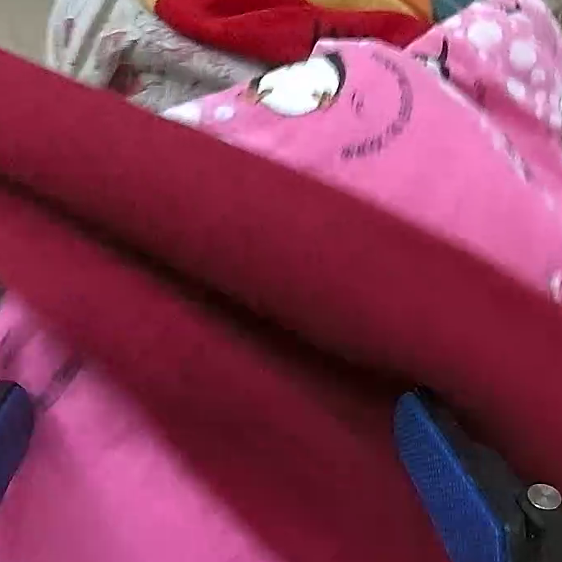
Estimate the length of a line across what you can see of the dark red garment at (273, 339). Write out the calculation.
True span: about 6.5 cm
Edge pixels: (175, 443), (391, 214)
Apparent span = sqrt((391 - 175)^2 + (443 - 214)^2) = 315 px
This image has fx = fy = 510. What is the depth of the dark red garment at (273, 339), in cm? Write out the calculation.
Depth = focal length * true span / apparent span = 510 * 6.5 / 315 = 10.5 cm
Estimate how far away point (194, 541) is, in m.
0.092
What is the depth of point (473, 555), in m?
0.064
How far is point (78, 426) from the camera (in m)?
0.098
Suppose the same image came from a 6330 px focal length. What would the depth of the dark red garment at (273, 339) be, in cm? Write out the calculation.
Depth = focal length * true span / apparent span = 6330 * 6.5 / 315 = 130.6 cm
